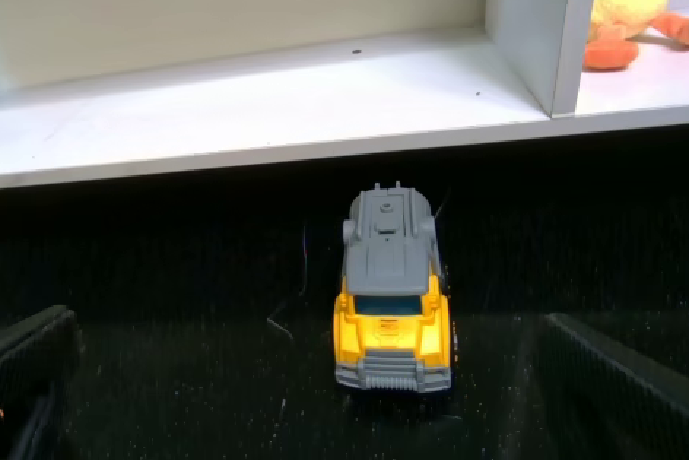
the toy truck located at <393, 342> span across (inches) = 1.9
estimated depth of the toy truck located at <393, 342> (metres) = 0.226
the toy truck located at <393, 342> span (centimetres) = 10.8
